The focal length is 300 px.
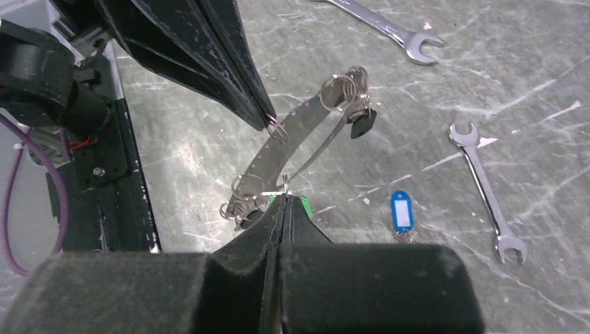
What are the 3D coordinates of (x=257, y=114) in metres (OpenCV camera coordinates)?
(-0.023, -0.027, 0.161)

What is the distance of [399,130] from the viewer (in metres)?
0.380

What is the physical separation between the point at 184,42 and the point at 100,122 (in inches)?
14.08

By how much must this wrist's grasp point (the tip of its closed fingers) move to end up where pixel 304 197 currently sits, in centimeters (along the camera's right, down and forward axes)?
(1.0, 2.0, 21.6)

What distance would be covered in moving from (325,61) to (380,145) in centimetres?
14.2

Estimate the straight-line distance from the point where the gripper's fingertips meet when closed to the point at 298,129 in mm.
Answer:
64

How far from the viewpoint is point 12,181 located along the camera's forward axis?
1.344 feet

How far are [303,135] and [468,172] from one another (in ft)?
0.834

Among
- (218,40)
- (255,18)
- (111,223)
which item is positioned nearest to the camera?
(218,40)

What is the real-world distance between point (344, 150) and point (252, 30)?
0.743 feet

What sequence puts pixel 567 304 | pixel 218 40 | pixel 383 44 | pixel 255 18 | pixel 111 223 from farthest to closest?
pixel 255 18, pixel 383 44, pixel 111 223, pixel 567 304, pixel 218 40

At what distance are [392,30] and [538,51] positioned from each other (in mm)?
190

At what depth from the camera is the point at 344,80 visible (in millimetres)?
191

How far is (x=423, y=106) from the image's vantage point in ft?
1.264

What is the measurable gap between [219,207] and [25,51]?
25.1 centimetres

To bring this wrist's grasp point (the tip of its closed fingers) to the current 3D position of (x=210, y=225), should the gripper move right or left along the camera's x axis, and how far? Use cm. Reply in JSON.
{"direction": "left", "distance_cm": 10.6}

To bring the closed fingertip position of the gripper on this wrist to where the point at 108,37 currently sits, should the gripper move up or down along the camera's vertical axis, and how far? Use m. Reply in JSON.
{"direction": "up", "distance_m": 0.083}

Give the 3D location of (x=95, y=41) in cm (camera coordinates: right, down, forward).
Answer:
(-10.1, -6.1, 14.8)

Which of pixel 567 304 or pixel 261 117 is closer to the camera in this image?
pixel 261 117

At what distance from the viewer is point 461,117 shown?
0.376 meters

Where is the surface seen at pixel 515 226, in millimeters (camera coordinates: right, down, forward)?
(242, 69, 337)

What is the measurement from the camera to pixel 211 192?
38.4 cm

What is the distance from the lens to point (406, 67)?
15.80 inches

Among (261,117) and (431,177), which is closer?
(261,117)

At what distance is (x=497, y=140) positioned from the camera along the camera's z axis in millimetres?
364

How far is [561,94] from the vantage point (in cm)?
37.1

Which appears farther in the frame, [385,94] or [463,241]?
[385,94]
